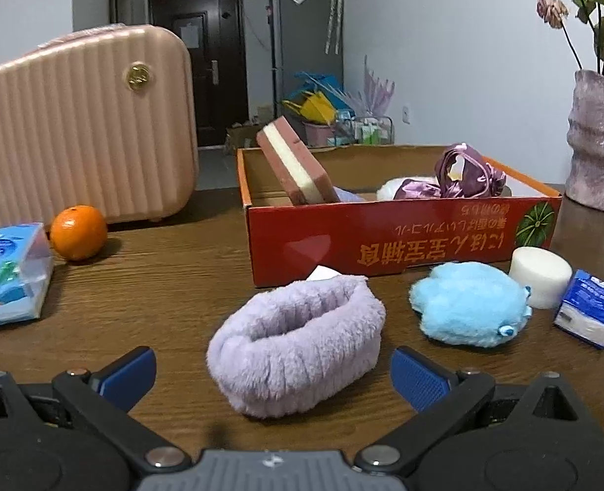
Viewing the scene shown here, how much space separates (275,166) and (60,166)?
27.2 cm

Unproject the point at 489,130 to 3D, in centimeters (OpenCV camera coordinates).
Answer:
(67.2, -41.1, 114.9)

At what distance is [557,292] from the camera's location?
25.8 cm

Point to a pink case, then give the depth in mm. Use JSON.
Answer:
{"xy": [80, 126], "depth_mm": 346}

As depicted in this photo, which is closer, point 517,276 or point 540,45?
point 517,276

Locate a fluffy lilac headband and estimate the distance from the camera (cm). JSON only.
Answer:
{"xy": [296, 348], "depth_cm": 16.7}

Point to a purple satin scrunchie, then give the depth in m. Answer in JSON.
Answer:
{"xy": [464, 173], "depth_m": 0.304}

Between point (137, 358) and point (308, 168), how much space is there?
194 millimetres

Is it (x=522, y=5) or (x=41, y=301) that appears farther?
(x=522, y=5)

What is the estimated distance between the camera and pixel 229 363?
0.533 feet

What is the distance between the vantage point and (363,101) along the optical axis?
2439 millimetres

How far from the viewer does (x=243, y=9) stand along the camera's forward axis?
3908 millimetres

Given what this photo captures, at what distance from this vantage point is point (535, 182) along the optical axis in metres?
0.365

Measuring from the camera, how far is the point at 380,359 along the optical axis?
227 millimetres

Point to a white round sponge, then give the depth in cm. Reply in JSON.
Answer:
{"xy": [540, 269], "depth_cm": 26.4}

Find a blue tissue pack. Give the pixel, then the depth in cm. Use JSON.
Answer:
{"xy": [589, 306], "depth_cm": 22.4}

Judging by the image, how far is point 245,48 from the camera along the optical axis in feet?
13.608

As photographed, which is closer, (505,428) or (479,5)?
(505,428)

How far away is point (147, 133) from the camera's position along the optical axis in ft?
1.209

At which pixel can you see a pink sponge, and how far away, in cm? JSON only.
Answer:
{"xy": [296, 166], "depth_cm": 27.8}

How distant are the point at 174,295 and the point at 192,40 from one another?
15.388ft

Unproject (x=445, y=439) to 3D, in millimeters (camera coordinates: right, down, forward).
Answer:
(29, 38, 63)

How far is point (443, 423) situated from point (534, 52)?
118.8cm
